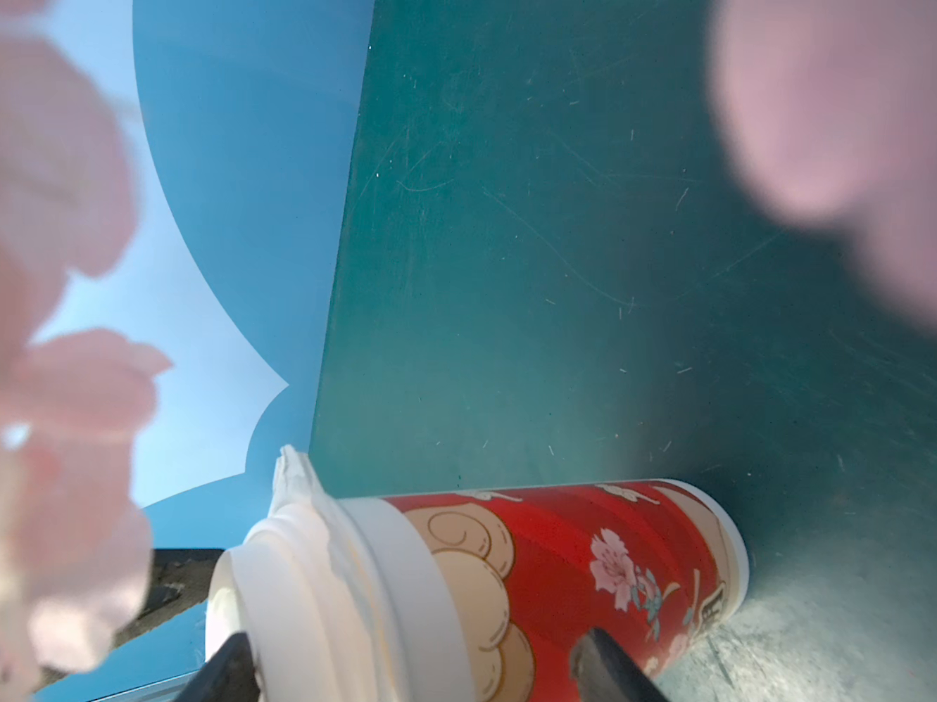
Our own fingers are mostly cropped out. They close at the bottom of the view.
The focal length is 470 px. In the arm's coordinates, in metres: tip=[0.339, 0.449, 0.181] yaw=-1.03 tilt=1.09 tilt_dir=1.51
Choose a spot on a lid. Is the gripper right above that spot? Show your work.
Lid: at (286, 607)
Where the gripper would land: (405, 677)
Offset right in the image ~ -0.009 m
Offset up in the image ~ 0.014 m
Image right, in the arm's axes = (cos(yaw), sin(yaw)) = (cos(-1.03), sin(-1.03)) = (0.515, -0.857)
Image up, in the arm's axes = (-sin(yaw), cos(yaw)) = (0.857, 0.515)
Move = offset right * image right + offset up * image up = -0.009 * (0.515, -0.857) + 0.014 * (0.857, 0.515) = (0.007, 0.015) m
New position = tip + move = (0.339, 0.449) + (0.007, 0.015) = (0.346, 0.464) m
Length of the move = sqrt(0.007**2 + 0.015**2) = 0.017 m
Lined up (within 0.02 m)? 0.017 < 0.02, so yes
